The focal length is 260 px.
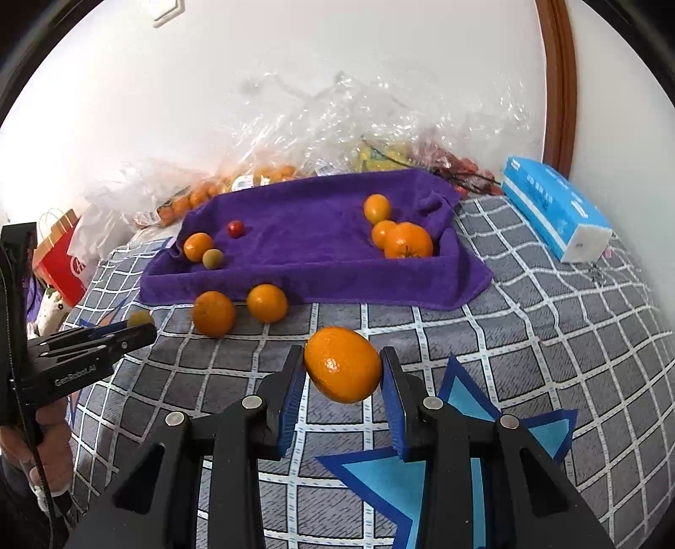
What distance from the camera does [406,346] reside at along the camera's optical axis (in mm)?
181

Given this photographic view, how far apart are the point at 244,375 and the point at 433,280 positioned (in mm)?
165

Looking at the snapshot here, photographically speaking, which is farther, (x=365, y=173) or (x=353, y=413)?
(x=365, y=173)

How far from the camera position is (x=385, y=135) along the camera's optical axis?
1.128 feet

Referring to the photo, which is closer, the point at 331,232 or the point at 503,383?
the point at 503,383

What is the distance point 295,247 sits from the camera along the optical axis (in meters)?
0.288

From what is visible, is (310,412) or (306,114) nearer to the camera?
(310,412)

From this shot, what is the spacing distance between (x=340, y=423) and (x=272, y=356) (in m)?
0.076

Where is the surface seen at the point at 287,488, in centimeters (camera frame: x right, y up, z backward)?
(-3.1, -11.6, -11.4)

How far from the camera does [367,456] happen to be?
0.128 metres

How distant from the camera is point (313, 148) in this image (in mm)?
396

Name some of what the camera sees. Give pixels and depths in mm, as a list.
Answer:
- mandarin (343, 364): 101 mm
- blue tissue pack (553, 207): 205 mm

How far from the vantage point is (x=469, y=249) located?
0.820 ft

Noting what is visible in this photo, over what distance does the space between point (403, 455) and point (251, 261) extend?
263mm

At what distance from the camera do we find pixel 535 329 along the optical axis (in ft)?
0.521

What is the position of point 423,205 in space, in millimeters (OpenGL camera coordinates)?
(86, 85, -254)

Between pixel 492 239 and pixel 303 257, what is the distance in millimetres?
212

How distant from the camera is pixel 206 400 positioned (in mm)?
167
